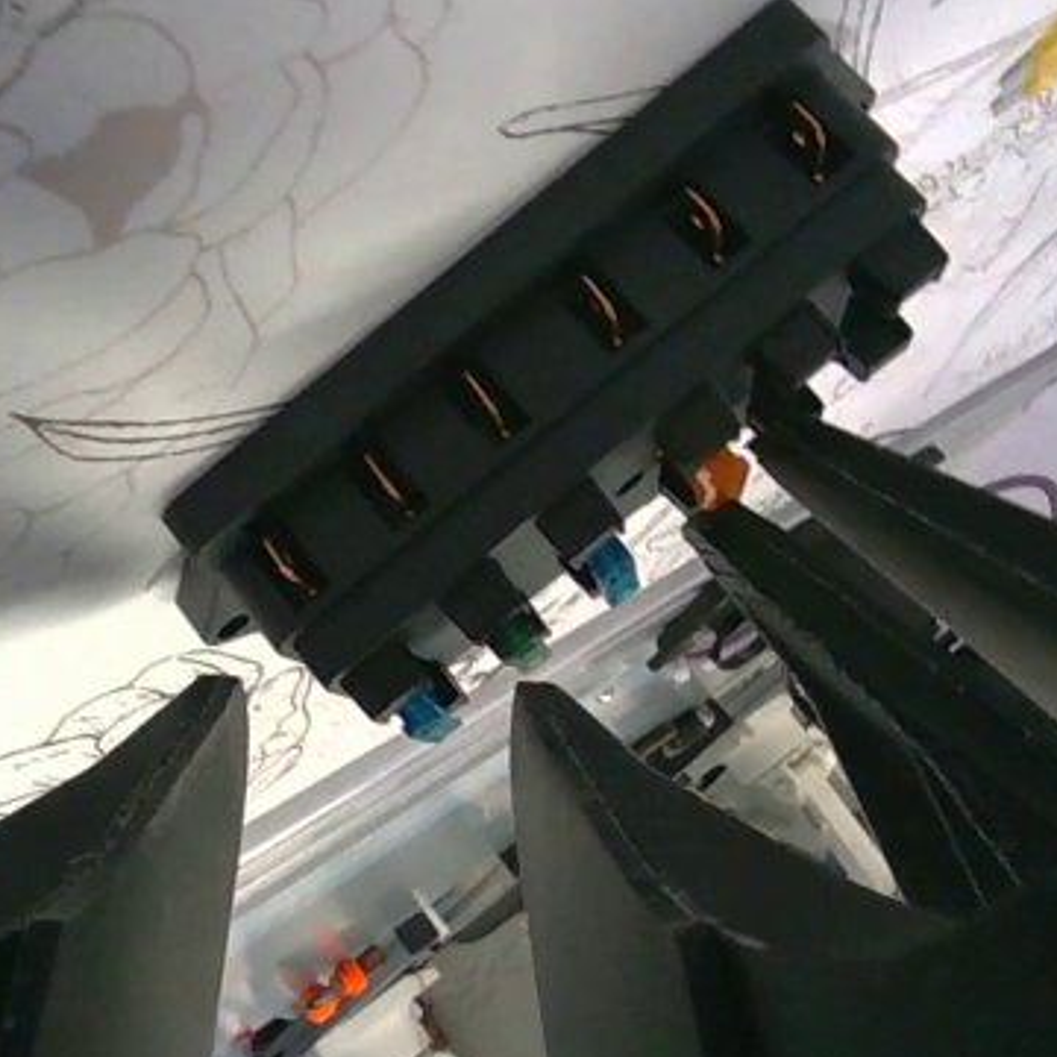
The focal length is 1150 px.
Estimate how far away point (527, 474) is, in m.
0.132
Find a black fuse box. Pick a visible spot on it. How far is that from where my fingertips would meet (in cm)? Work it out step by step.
Where the fingertips would meet: at (340, 701), depth: about 15.0 cm
Black fuse box: at (735, 248), depth: about 13.2 cm
Forward = object depth - fingertip depth = 13.2 - 15.0 = -1.8 cm
Right of the fingertips: about 4.6 cm
Down from the fingertips: about -5.4 cm
Distance = sqrt(forward^2 + right^2 + down^2) = sqrt((-1.8)^2 + 4.6^2 + (-5.4)^2) = 7.3 cm
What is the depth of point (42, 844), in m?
0.089
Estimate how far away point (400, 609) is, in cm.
13.2
